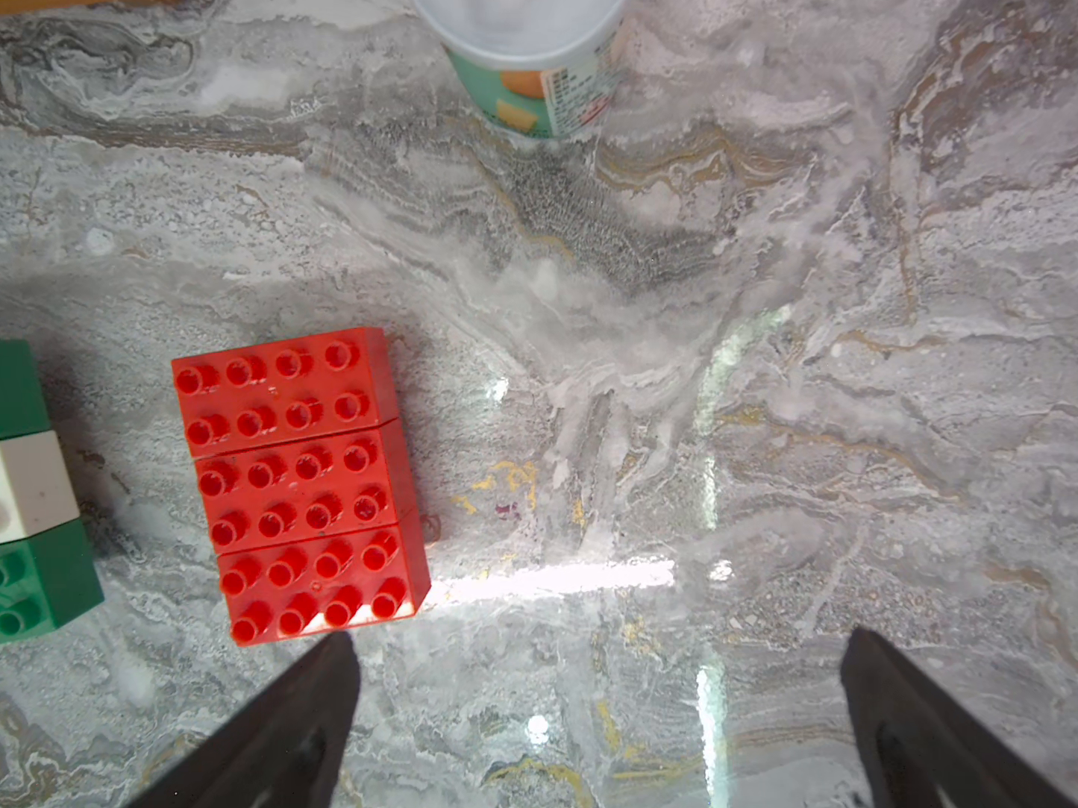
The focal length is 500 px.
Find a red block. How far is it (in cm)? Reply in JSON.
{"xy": [299, 389], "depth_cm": 16.9}
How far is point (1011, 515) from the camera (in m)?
0.217
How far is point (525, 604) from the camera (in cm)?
21.6
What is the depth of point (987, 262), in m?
0.207
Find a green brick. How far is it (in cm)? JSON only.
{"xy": [1, 594], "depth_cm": 17.2}
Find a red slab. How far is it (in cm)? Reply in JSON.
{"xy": [324, 485], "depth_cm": 17.2}
